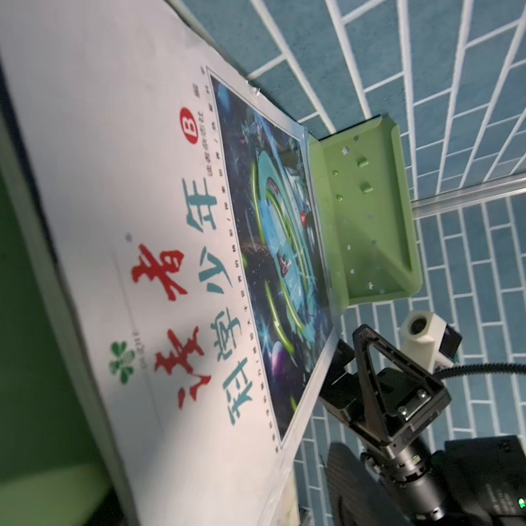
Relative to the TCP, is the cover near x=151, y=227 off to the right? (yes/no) no
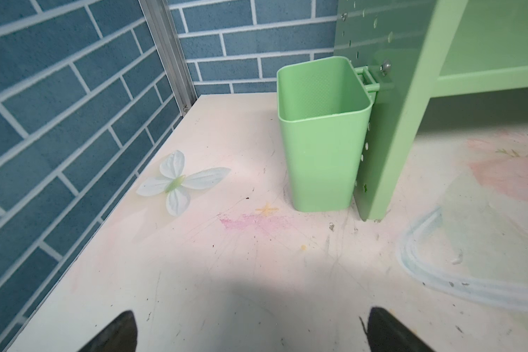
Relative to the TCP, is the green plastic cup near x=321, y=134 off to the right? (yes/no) yes
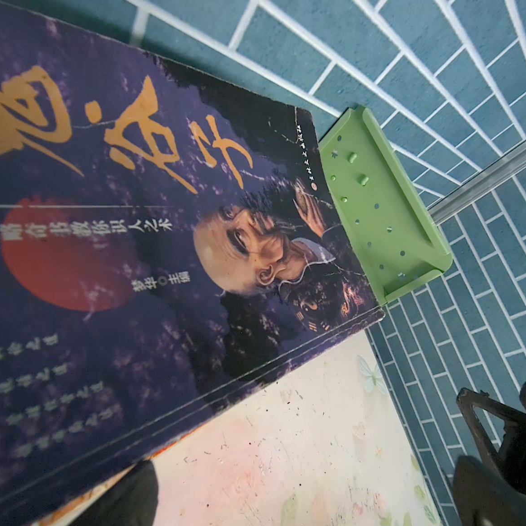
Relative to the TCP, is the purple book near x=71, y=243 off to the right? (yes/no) no
